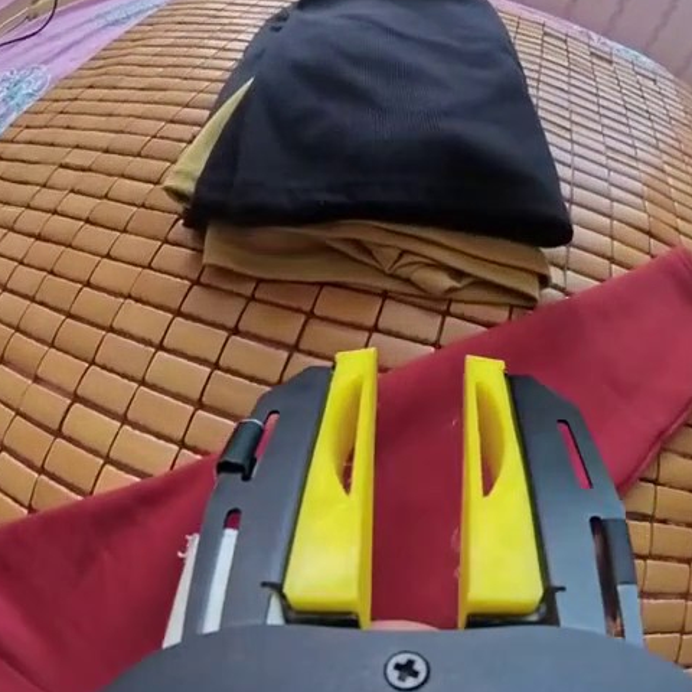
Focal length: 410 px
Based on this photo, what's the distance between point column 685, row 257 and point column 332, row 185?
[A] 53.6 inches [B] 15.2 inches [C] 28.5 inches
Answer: B
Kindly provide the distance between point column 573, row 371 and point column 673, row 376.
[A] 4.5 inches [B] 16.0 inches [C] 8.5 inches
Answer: A
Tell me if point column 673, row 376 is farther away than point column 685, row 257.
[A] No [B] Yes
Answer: A
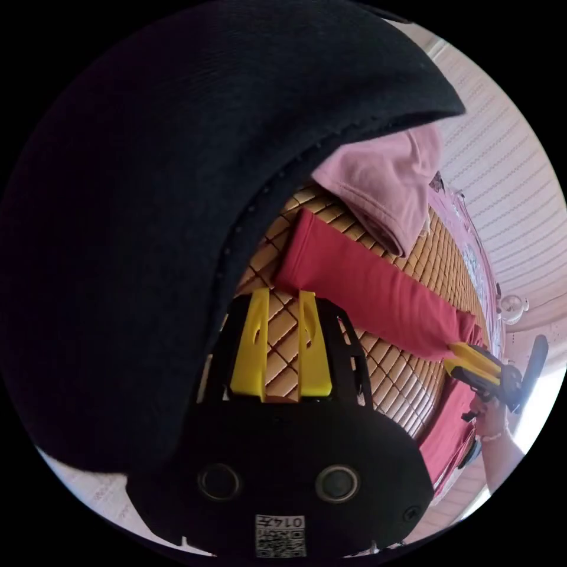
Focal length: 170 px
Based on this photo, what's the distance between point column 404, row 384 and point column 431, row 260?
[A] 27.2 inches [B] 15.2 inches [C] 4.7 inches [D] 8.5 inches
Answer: B
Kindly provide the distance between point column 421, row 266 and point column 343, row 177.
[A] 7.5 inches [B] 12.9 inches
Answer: B
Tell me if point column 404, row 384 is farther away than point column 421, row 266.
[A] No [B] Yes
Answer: A
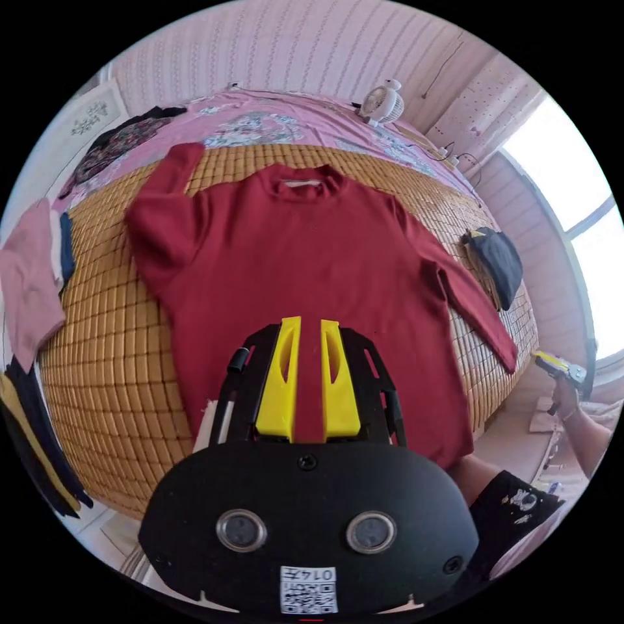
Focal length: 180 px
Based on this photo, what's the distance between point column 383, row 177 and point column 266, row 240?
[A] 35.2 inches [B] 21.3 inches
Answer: B
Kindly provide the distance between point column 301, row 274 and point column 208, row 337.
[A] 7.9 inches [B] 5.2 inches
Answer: A
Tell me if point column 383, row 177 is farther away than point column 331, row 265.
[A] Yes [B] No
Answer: A
